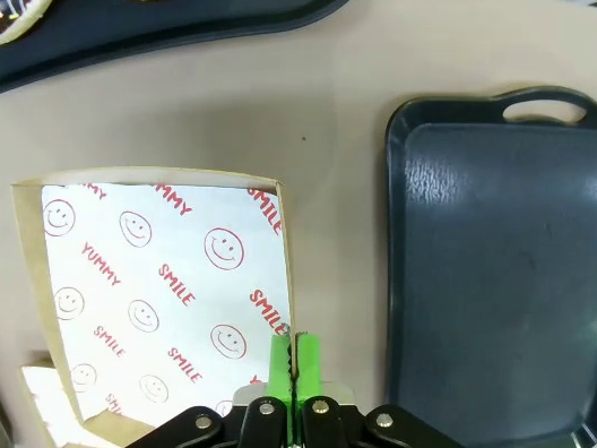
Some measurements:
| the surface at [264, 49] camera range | 30.5 centimeters |
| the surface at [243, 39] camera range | 30.4 centimeters |
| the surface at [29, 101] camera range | 31.9 centimeters |
